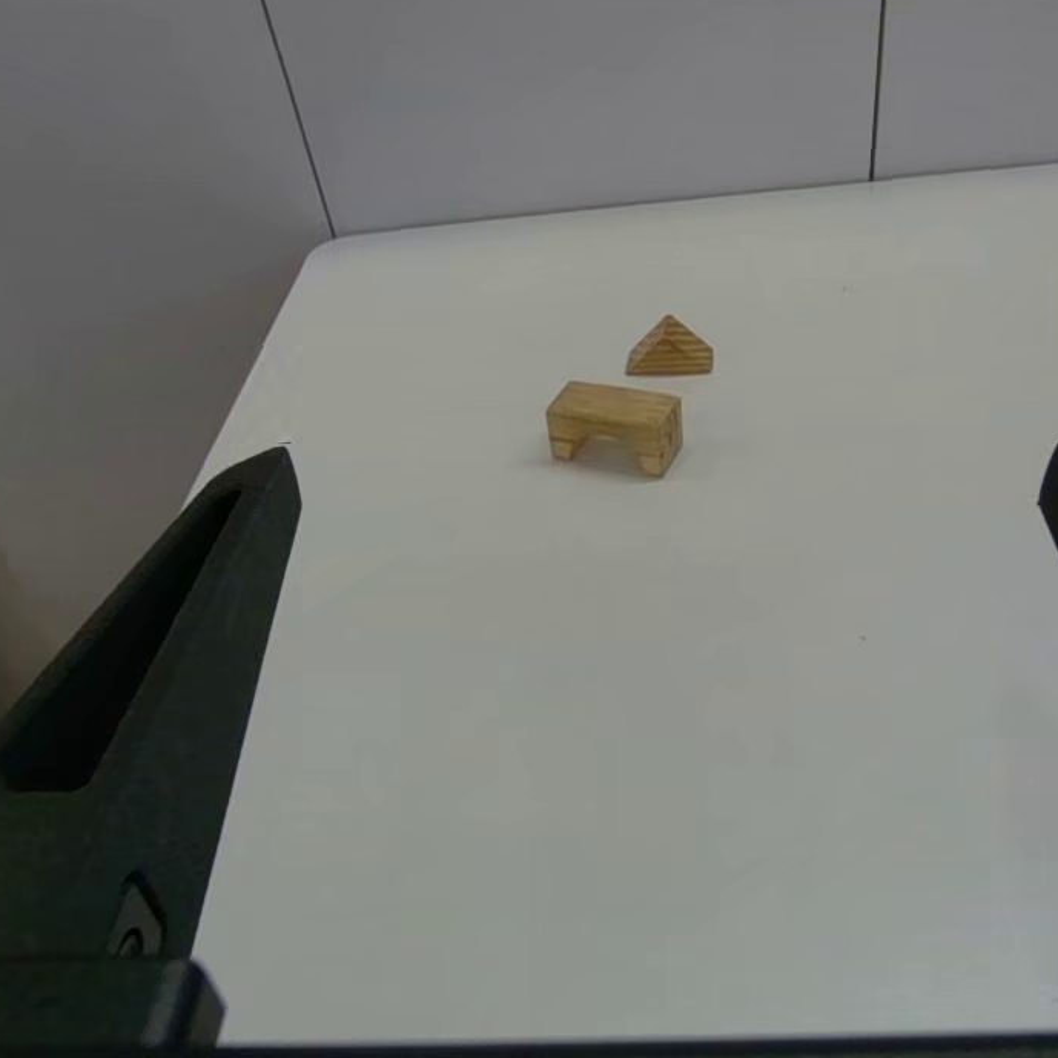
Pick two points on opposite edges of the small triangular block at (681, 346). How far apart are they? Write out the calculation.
Actual span ≈ 4.2 cm
Opposite edges: (634, 346), (710, 346)
Span in the image = 710 - 634 = 76 px
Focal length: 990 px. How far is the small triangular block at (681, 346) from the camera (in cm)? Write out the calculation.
Depth = focal length · actual span / span in the image = 990 · 4.2 / 76 = 54.7 cm
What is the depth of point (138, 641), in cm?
9.2
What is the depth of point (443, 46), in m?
0.657
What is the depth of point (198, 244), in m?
0.752
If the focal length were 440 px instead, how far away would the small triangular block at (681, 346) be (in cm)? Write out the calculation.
Depth = focal length · actual span / span in the image = 440 · 4.2 / 76 = 24.3 cm
